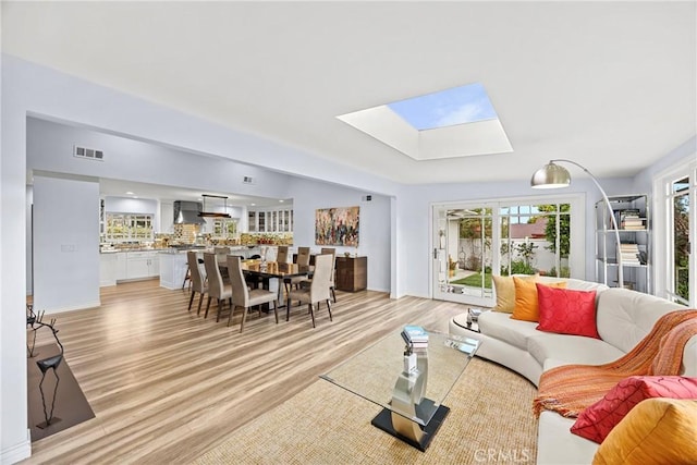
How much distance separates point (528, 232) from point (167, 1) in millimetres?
5934

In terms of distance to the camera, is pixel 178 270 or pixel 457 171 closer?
pixel 457 171

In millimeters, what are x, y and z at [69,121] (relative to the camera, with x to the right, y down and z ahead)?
(-1900, -755, 2084)

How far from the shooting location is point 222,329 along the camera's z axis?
429 cm

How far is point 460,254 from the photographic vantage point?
20.5 feet

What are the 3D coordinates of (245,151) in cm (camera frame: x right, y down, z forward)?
(-107, -84, 319)

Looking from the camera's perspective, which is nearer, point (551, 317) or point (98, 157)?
point (551, 317)

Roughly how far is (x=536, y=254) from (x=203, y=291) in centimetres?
581

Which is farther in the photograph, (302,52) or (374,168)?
(374,168)

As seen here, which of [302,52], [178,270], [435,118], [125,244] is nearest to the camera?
[302,52]

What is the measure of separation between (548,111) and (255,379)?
346cm

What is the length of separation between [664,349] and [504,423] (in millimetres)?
1108

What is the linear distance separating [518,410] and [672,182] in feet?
11.2

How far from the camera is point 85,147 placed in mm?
5082

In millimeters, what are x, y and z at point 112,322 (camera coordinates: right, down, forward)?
(-3519, 1349, 4574)

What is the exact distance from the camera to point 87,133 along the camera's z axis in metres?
5.11

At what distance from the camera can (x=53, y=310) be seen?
16.7ft

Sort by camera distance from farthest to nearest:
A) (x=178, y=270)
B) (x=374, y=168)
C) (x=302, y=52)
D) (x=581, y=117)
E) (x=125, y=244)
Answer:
(x=125, y=244), (x=178, y=270), (x=374, y=168), (x=581, y=117), (x=302, y=52)

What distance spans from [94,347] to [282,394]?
8.60ft

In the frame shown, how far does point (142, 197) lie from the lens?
9.16m

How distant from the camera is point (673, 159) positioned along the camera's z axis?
3359mm

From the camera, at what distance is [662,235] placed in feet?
12.7

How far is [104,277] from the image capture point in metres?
7.36
